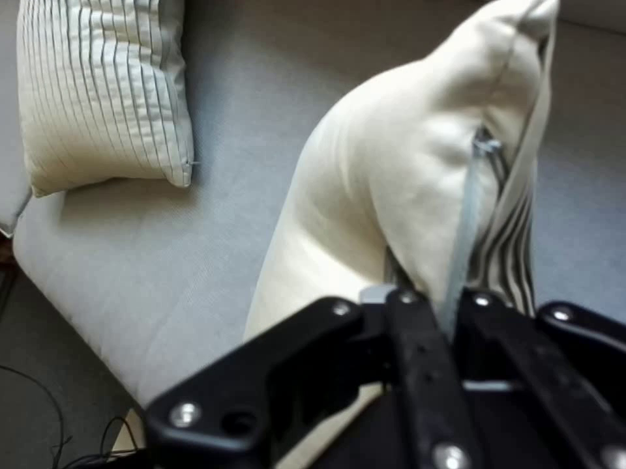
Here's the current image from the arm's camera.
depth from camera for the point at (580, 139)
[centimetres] 41.1
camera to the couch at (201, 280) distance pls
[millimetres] 589
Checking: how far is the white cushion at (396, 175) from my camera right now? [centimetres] 13.9
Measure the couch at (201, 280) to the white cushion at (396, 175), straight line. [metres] 0.483
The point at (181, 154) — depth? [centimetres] 59.5
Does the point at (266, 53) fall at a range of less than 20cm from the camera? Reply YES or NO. NO
